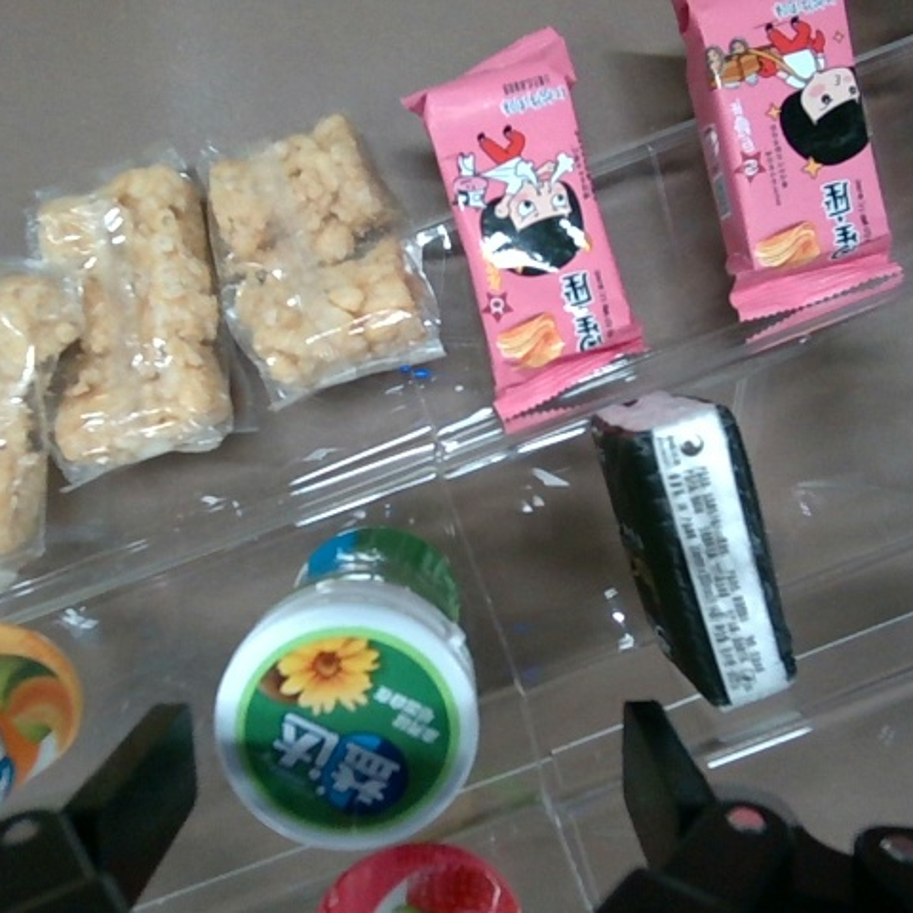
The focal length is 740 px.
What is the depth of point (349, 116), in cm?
30.1
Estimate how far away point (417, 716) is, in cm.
14.9
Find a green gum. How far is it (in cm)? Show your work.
Pixel: (345, 718)
Edge pixels: (213, 725), (471, 663)
Span in the image = sqrt((471 - 213)**2 + (725 - 663)**2) = 265 px
Actual span ~ 5.4 cm
Distance = focal length * actual span / span in the image = 740 * 5.4 / 265 = 15.1 cm
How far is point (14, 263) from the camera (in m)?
0.275
